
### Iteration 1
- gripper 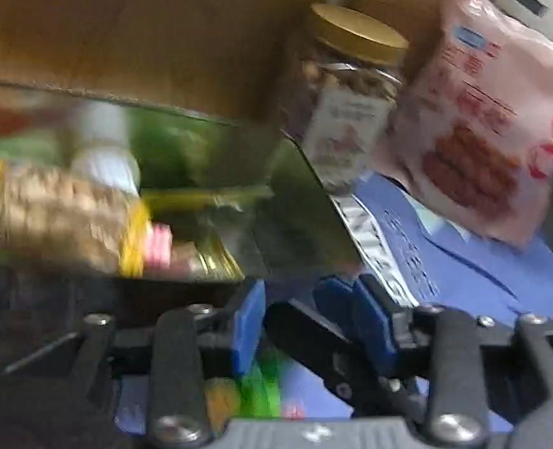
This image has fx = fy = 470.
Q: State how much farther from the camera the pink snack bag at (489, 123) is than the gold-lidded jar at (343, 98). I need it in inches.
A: 2.3 in
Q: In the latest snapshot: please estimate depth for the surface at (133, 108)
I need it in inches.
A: 10.6 in
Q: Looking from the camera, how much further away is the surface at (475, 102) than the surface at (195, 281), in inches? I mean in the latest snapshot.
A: 9.0 in

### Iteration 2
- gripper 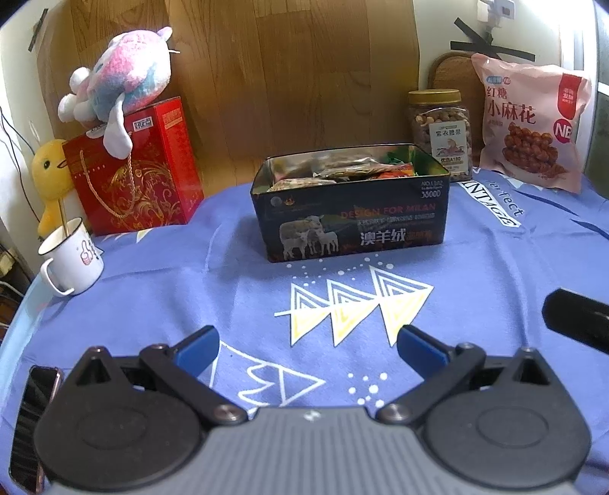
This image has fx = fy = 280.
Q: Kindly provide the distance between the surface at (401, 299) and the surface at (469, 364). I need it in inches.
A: 6.6 in

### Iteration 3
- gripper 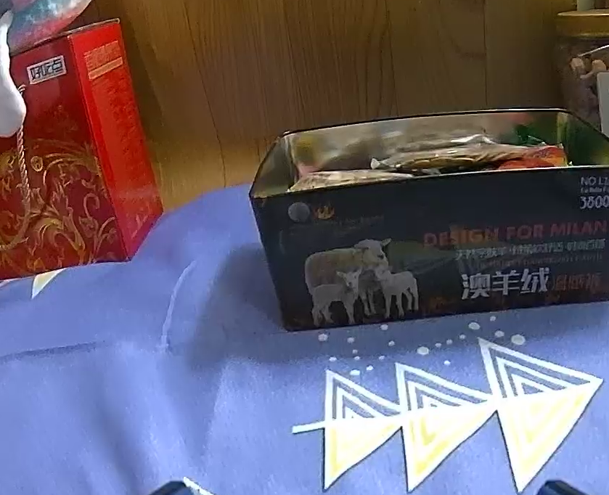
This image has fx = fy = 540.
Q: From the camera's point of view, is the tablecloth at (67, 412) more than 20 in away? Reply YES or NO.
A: NO
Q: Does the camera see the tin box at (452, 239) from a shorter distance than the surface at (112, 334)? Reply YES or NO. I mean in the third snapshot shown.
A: YES
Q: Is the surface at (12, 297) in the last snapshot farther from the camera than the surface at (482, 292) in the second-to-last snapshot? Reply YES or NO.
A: YES
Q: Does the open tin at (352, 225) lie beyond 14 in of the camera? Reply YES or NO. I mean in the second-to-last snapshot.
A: NO
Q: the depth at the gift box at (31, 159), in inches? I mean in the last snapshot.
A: 15.3 in
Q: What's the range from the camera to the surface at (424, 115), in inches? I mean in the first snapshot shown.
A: 18.0 in
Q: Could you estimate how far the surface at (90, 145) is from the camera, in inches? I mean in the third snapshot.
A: 15.2 in
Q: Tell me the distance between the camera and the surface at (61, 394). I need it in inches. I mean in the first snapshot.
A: 2.7 in
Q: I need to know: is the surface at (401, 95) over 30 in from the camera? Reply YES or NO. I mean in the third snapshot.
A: NO
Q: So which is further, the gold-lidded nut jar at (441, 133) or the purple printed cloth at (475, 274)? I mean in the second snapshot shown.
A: the gold-lidded nut jar
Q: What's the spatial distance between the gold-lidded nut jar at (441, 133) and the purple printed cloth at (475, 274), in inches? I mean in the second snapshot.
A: 9.5 in
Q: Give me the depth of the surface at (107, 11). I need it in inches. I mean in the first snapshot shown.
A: 13.1 in
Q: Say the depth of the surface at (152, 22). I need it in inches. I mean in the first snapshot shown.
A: 14.0 in
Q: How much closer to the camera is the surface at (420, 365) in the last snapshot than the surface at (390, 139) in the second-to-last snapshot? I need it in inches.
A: 8.5 in
